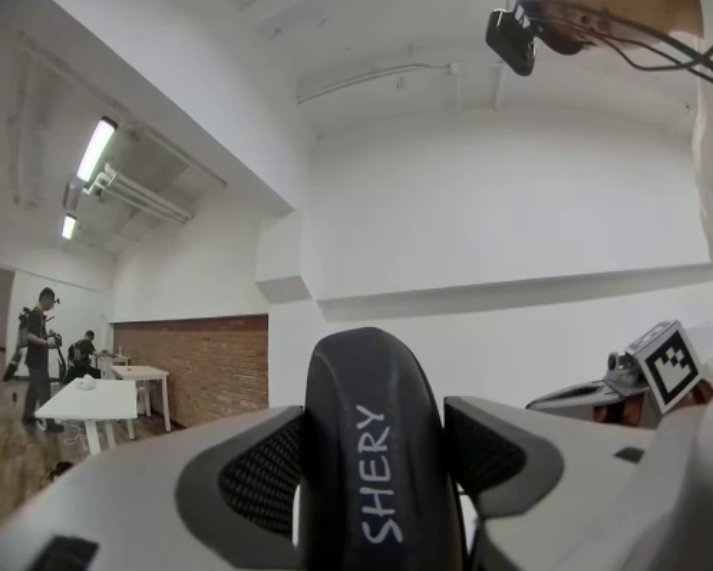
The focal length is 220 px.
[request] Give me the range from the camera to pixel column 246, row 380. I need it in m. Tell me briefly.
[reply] It's 1.68 m away.
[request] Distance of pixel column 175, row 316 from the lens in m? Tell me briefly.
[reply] Around 2.10 m.
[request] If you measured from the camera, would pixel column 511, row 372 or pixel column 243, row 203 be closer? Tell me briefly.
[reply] Pixel column 511, row 372, it seems.
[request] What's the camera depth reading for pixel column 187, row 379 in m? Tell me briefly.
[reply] Looks like 1.94 m.
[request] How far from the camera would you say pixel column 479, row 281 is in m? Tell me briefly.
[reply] 1.17 m from the camera.
